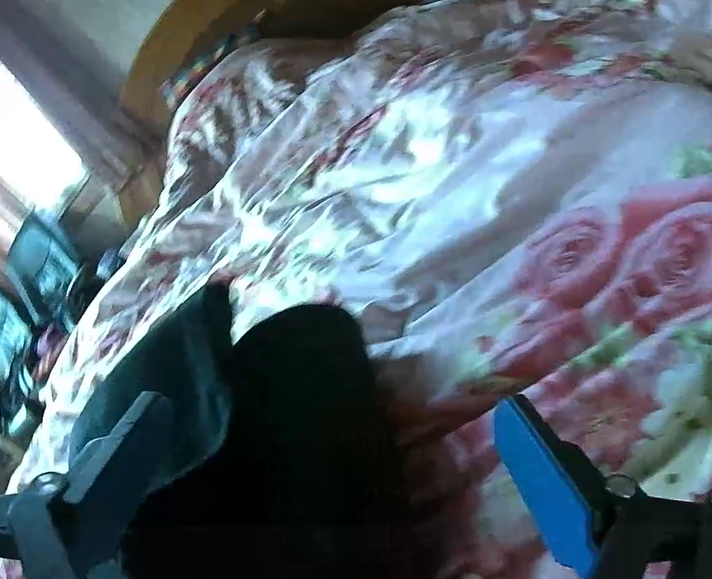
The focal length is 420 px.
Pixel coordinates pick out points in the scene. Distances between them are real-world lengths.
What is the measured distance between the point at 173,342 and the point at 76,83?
1.910m

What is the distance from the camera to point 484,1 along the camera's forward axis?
0.614 meters

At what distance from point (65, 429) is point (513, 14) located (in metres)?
1.008

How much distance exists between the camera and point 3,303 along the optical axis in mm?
1891

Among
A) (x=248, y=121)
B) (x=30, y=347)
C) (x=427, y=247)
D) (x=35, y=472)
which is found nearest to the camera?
(x=427, y=247)

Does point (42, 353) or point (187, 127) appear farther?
point (42, 353)

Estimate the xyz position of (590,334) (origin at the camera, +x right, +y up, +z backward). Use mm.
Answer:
(98, -19, -156)

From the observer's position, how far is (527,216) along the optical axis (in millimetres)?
227

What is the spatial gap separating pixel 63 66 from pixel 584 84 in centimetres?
209.3

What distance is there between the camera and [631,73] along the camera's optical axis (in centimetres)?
20.8

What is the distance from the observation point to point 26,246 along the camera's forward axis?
1778 millimetres

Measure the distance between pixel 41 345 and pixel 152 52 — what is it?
1.492 metres

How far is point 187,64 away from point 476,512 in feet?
6.091

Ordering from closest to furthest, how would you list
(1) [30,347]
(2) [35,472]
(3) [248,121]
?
(2) [35,472] → (3) [248,121] → (1) [30,347]

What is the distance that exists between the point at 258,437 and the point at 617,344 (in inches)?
6.57

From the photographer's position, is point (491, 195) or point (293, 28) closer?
point (491, 195)

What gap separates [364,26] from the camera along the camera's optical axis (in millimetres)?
1505

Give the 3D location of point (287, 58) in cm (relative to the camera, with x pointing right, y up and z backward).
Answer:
(-22.5, 78.9, -127.0)

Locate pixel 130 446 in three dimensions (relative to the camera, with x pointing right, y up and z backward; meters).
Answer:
(-0.055, -0.039, -0.088)

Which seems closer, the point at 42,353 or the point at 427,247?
the point at 427,247

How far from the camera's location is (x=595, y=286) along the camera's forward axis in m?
0.168

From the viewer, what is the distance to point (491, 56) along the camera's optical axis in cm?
39.2

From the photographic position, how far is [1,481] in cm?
214.7
